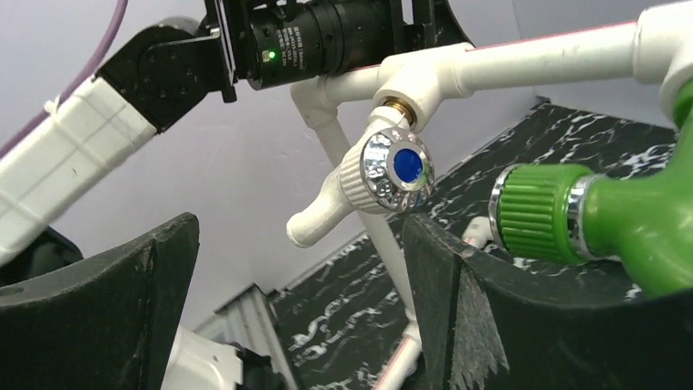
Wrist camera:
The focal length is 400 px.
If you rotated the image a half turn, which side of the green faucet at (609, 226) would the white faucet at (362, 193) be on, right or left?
Right.

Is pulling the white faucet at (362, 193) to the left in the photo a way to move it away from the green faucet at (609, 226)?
Yes.

